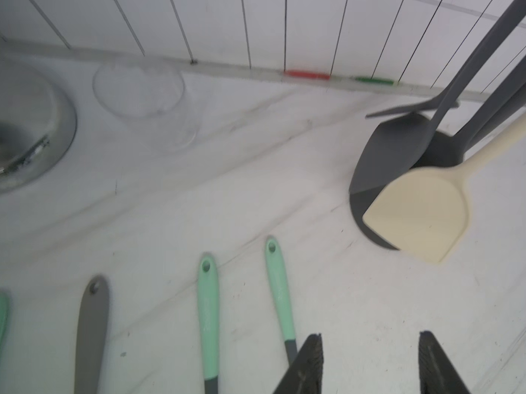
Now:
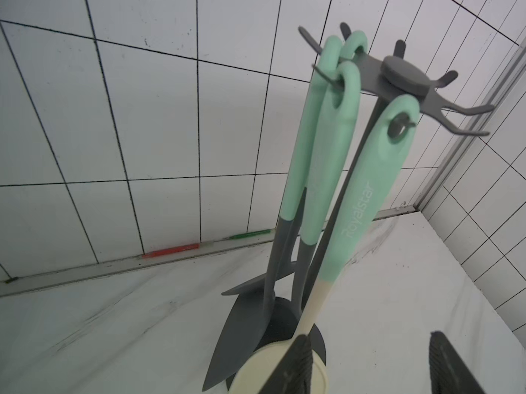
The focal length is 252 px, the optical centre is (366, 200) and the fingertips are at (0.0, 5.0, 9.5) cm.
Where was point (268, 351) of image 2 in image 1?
[425, 173]
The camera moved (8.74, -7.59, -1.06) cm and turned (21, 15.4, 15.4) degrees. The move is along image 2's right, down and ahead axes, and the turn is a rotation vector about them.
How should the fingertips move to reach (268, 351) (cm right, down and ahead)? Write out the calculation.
Match in image 1: (425, 173)
Lens distortion: small
Corrected for the turn = (425, 173) rotated by (-21, -15.4, -15.4) degrees = (360, 260)
Disparity in x = 360 - 268 = 92 px
Pixels from centre = 360 - 366 = -6 px
Depth = (focal length * move right - pixels from centre * move ahead) / disparity = (252 * 8.74 - (-6) * (-1.06)) / 92 = (2202.48 - 6.36) / 92 = 2196.12 / 92 = 23.9 cm
Right of the camera ~ -9.3 cm
Down from the camera ~ 13.5 cm
From the fingertips = (right, down, depth) - fingertips = (-9.3, 13.5, 23.9) - (0.0, 5.0, 9.5) = (-9.3, 8.5, 14.4) cm
Would closing now pinch that exact spot? no
